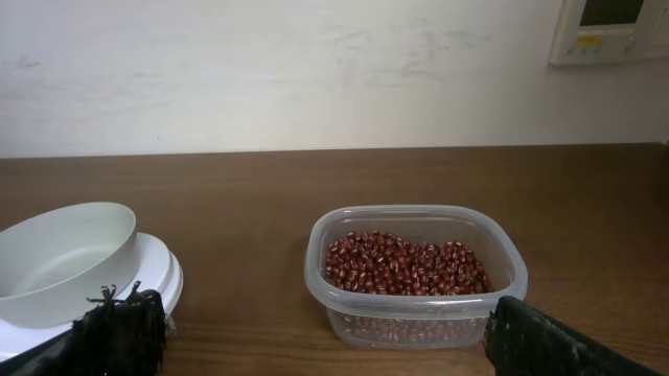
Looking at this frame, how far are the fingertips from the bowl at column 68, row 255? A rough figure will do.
Approx. 34 cm.
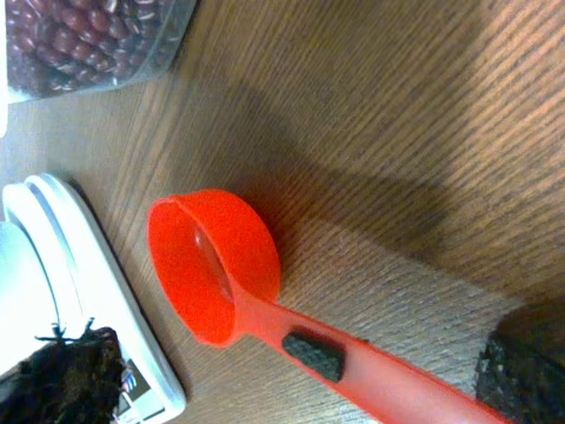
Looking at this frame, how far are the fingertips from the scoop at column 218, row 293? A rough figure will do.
Approx. 7 cm.
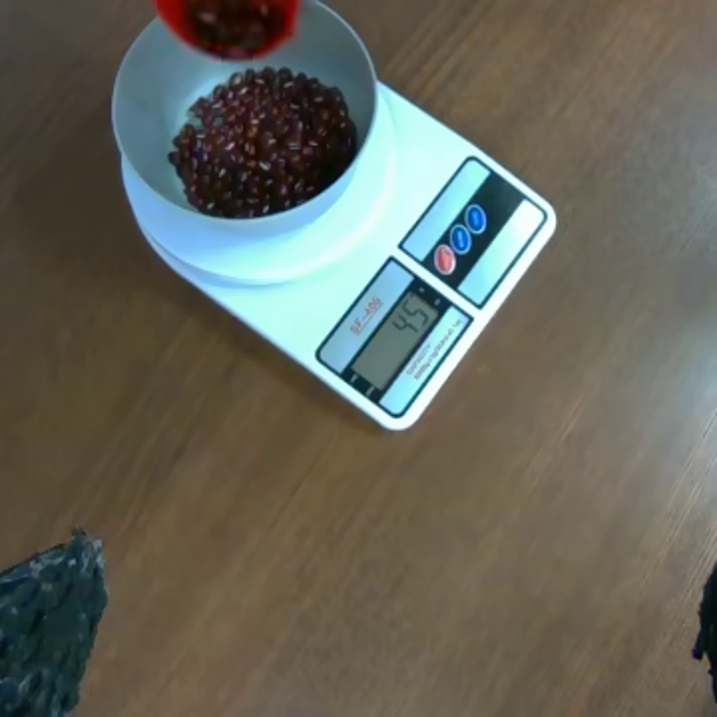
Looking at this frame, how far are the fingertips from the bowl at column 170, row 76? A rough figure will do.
Approx. 31 cm.
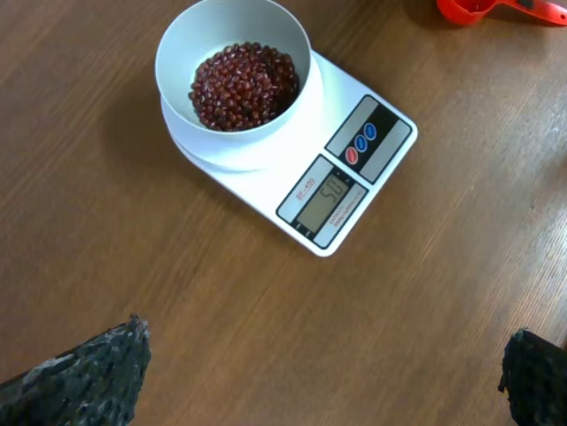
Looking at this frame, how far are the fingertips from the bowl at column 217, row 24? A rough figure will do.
Approx. 31 cm.
